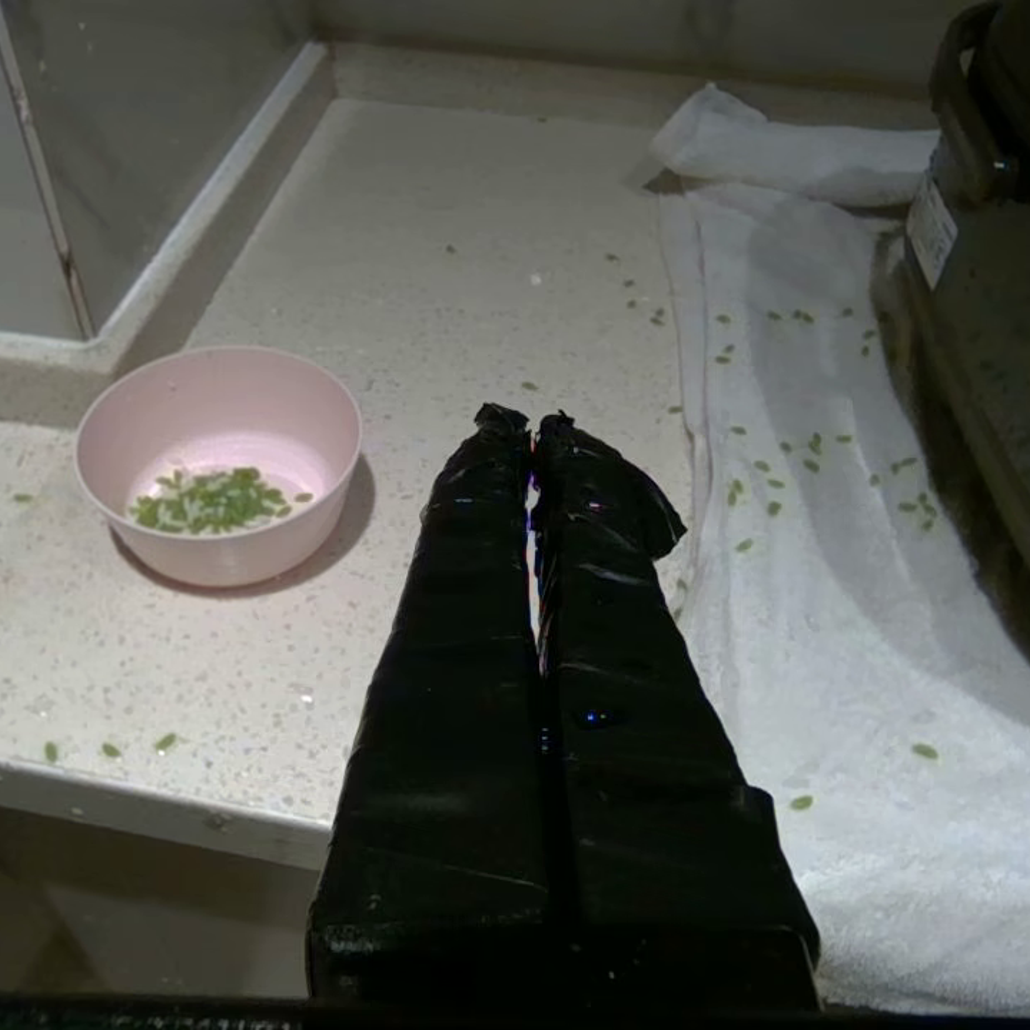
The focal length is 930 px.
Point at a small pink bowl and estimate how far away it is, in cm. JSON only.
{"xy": [223, 405], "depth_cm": 44.2}
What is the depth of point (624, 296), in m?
0.556
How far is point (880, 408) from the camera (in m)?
0.477
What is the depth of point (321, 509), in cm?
38.6
